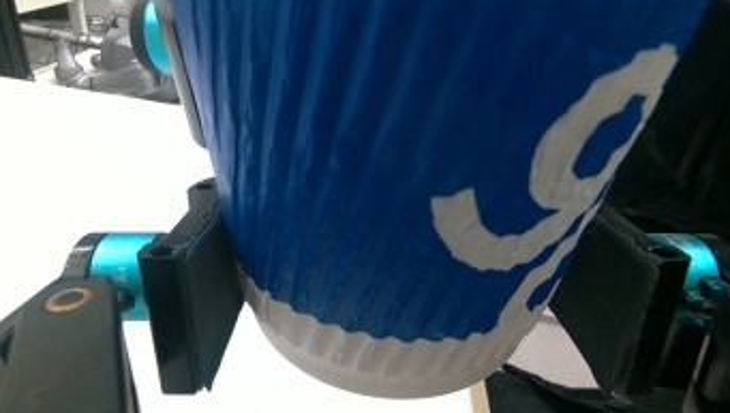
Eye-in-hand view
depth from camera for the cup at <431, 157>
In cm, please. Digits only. 6.1
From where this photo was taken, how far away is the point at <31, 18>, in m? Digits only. 2.388
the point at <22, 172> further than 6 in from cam yes
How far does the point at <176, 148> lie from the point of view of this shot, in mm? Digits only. 436
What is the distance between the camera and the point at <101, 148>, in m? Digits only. 0.415
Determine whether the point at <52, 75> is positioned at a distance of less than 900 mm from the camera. no
